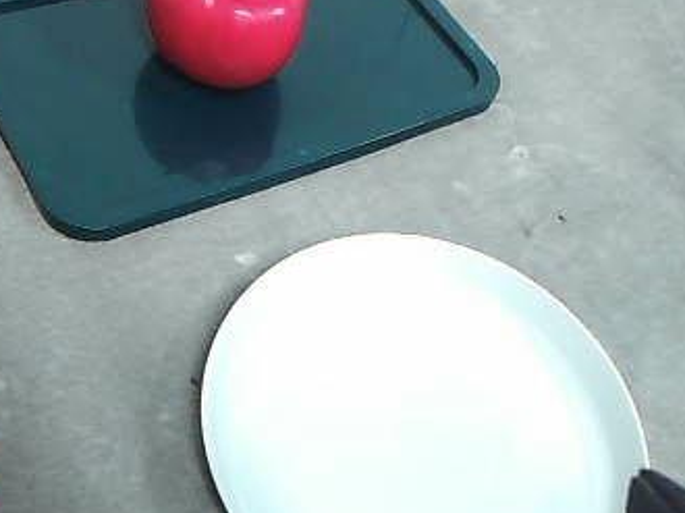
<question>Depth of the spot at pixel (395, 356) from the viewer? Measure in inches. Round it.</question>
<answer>Approx. 16 in</answer>
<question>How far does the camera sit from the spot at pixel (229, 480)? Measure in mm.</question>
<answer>Approx. 355 mm</answer>
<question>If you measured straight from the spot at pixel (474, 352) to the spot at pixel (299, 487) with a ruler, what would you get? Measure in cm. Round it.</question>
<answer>Approx. 11 cm</answer>
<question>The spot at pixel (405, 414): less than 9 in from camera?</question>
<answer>No</answer>
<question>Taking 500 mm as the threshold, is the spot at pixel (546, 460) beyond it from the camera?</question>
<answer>No</answer>
